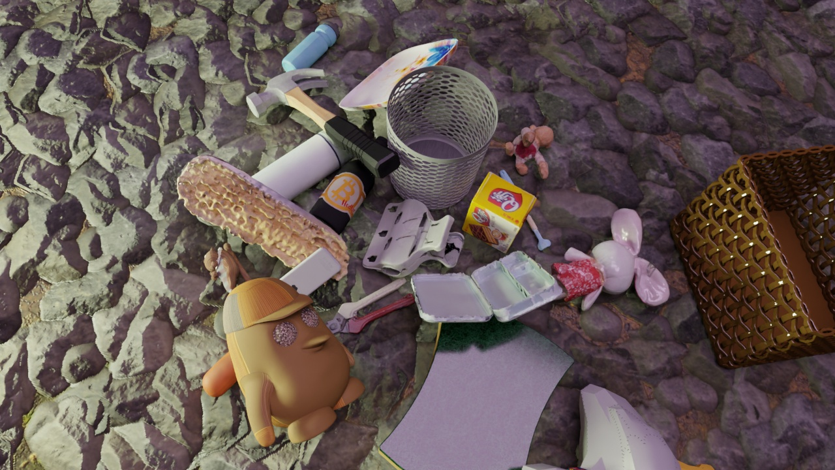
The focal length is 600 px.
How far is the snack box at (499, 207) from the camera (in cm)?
92.4
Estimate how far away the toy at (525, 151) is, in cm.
100.6
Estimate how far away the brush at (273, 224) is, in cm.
86.9
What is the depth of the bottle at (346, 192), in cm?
95.6
